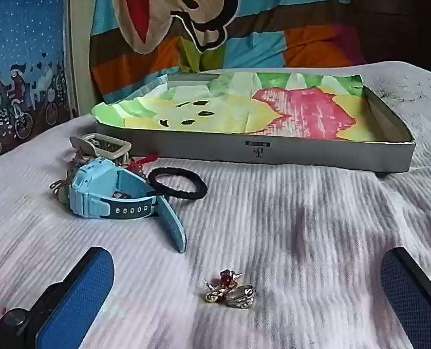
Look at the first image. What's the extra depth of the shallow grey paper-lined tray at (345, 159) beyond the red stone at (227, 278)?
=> 8.7 cm farther.
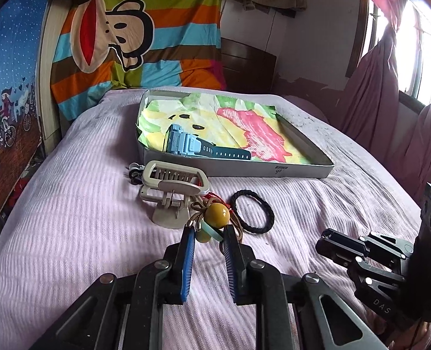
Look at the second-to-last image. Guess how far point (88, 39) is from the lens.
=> Maybe 135.5 cm.
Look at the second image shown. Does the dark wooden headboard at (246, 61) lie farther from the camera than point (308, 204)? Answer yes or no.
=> Yes.
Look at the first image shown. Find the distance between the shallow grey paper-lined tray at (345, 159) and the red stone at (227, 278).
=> It comes to 16.6 cm.
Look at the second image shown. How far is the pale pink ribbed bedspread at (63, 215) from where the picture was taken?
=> The depth is 10.1 cm.
